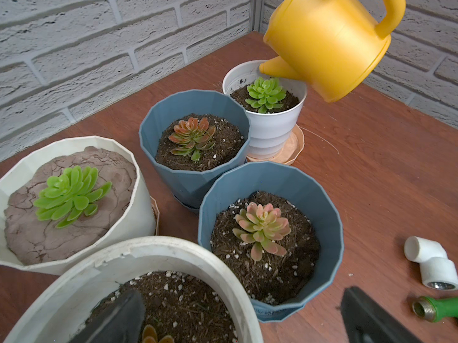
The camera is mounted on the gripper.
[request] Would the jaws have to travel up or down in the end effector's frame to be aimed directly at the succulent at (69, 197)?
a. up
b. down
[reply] b
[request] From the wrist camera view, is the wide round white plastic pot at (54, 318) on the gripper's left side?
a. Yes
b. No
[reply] a
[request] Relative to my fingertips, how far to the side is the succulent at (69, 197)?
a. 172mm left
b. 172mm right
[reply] a
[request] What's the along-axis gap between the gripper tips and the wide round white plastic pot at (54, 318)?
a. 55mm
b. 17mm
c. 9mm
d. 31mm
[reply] d
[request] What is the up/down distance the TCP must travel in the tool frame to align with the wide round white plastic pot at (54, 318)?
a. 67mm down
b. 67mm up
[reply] a
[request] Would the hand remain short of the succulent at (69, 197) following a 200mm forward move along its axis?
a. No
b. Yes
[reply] a
